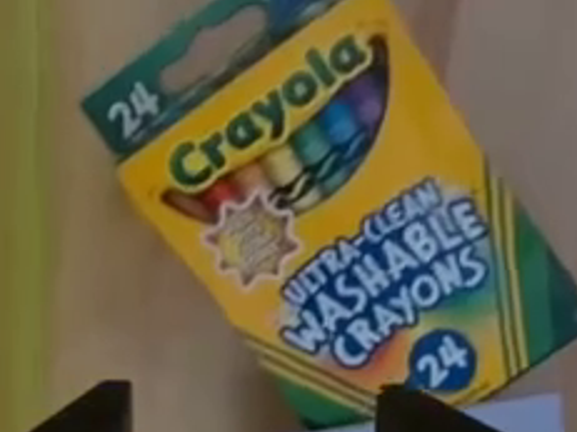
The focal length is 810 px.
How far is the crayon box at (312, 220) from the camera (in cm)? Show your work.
Actual size ≈ 6.9 cm
Edge pixels: (209, 289), (461, 121)
Size in pixels = √((461 - 209)² + (289 - 121)²) = 303 px
Depth = focal length × actual size / size in pixels = 810 × 6.9 / 303 = 18.4 cm
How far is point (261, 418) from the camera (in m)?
0.220
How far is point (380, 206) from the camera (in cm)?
18.7
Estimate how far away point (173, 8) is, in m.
0.201
